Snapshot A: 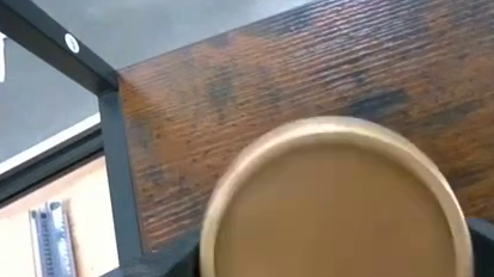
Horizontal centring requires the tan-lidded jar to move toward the left.
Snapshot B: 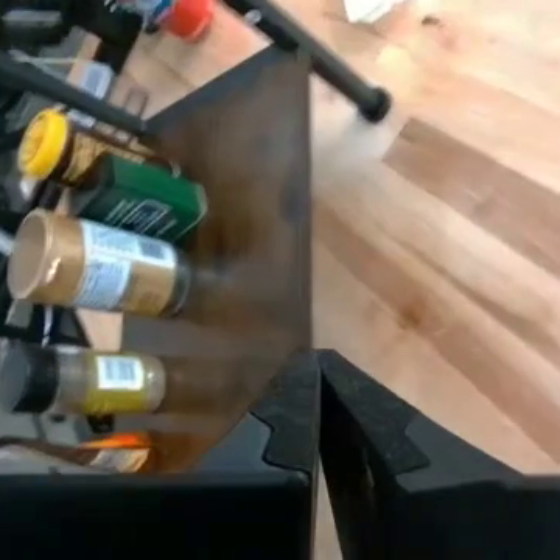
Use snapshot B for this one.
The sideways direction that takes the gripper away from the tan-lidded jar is right.
